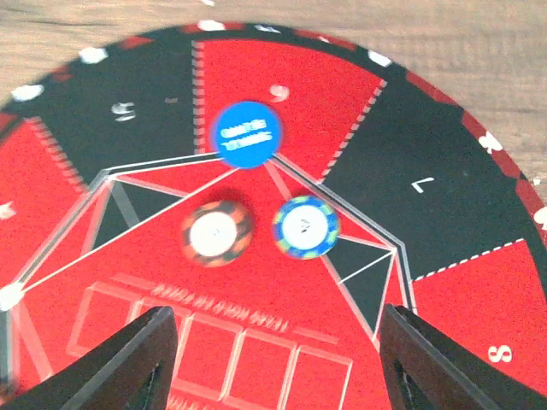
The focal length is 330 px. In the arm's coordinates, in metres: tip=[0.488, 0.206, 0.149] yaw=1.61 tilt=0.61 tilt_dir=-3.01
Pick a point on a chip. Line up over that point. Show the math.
Chip: pixel (306, 225)
Spot straight below the gripper: (289, 289)
Error right in the image ≈ 0.012 m
Error up in the image ≈ 0.042 m
Image right, in the arm's axes = (cos(yaw), sin(yaw)) = (cos(1.61), sin(1.61)) = (-0.039, 0.999)
Image up, in the arm's axes = (-sin(yaw), cos(yaw)) = (-0.999, -0.039)
Move = error right × image right + error up × image up = 0.012 × (-0.039, 0.999) + 0.042 × (-0.999, -0.039) = (-0.042, 0.010) m
Target = tip + move = (0.488, 0.206) + (-0.042, 0.010) = (0.446, 0.216) m
Distance to move = √((-0.042)² + 0.010²) = 0.043 m
Lined up before the move (within 0.02 m)? 0.043 ≥ 0.02, so no
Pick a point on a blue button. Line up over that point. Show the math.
Blue button: pixel (248, 127)
Spot straight below the gripper: (289, 289)
Error right in the image ≈ -0.029 m
Error up in the image ≈ 0.113 m
Image right, in the arm's axes = (cos(yaw), sin(yaw)) = (cos(1.61), sin(1.61)) = (-0.039, 0.999)
Image up, in the arm's axes = (-sin(yaw), cos(yaw)) = (-0.999, -0.039)
Move = error right × image right + error up × image up = -0.029 × (-0.039, 0.999) + 0.113 × (-0.999, -0.039) = (-0.112, -0.033) m
Target = tip + move = (0.488, 0.206) + (-0.112, -0.033) = (0.376, 0.173) m
Distance to move = √((-0.112)² + (-0.033)²) = 0.117 m
Lined up before the move (within 0.02 m)? 0.117 ≥ 0.02, so no
